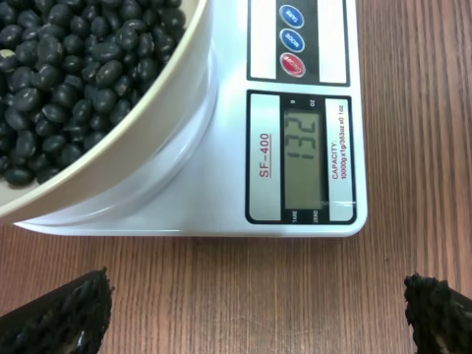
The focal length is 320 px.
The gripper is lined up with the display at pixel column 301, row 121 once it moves 0.7 inches to the right and 1.0 inches up.
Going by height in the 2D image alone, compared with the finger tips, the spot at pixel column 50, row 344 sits lower.
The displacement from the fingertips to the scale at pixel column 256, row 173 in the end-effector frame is 0.2 inches to the left, 0.2 inches up and 2.8 inches forward.
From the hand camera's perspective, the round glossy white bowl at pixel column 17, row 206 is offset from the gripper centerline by 1.4 inches up.
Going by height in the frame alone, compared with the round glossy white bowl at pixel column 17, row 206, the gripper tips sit lower.
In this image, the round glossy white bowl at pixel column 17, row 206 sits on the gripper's left.
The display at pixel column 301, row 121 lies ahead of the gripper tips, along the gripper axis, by 3.5 inches.
